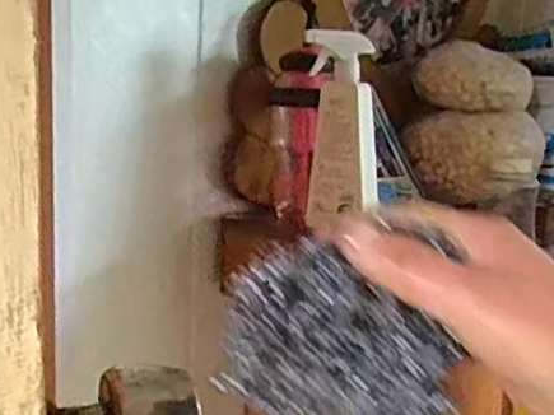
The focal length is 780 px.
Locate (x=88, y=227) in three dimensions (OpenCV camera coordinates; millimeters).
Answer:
(-218, 23, 918)

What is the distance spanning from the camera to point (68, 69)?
87.3cm

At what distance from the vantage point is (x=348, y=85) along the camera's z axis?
94.1cm

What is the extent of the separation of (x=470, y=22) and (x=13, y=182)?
1375 millimetres

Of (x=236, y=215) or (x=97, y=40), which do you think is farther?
(x=236, y=215)

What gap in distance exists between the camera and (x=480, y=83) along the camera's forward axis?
123.8 cm

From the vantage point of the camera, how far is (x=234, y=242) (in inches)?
42.42

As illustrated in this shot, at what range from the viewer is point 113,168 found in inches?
37.06

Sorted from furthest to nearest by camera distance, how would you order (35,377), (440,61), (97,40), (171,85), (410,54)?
(410,54) > (440,61) > (171,85) > (97,40) > (35,377)

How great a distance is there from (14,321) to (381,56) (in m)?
1.144

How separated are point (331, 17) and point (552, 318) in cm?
92.5

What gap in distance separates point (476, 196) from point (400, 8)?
13.61 inches

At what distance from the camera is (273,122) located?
1048 mm

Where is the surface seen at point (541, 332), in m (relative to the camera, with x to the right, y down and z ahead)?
(0.095, 0.045, 0.276)

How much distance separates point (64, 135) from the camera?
88.3cm

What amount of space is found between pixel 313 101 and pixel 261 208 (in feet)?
0.559

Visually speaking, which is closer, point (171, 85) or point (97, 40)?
point (97, 40)

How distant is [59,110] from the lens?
0.876 meters

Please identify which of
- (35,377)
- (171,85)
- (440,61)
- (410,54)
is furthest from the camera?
(410,54)

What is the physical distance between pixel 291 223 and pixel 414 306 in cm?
77.5

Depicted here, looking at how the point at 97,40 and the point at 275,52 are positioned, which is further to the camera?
the point at 275,52

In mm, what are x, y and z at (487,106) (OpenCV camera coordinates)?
(339, -164, 1249)

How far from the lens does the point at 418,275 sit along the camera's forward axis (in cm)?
29.0
